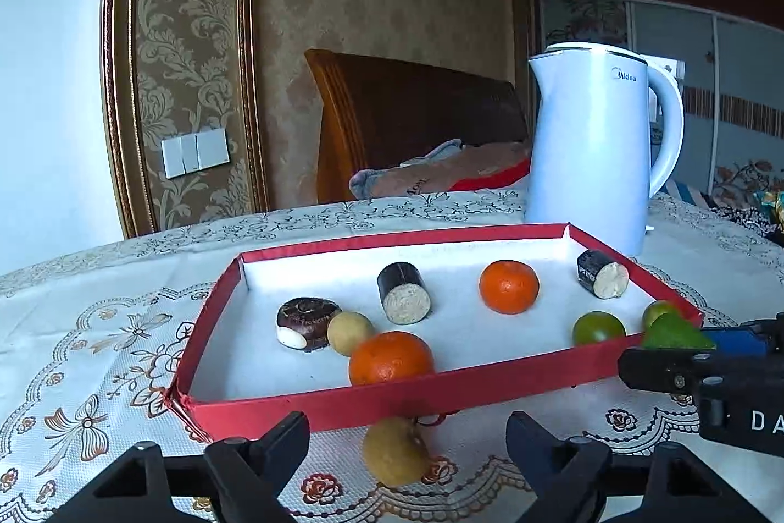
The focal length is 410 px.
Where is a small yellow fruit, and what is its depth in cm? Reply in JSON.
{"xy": [349, 332], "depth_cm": 24.3}
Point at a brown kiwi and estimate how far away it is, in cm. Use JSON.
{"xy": [394, 452], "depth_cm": 16.5}
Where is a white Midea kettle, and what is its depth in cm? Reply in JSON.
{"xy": [599, 147], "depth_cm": 36.6}
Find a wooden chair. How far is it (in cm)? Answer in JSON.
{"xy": [412, 119], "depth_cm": 138.8}
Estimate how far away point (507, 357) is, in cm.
25.0
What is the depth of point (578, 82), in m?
0.344
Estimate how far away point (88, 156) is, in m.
0.606
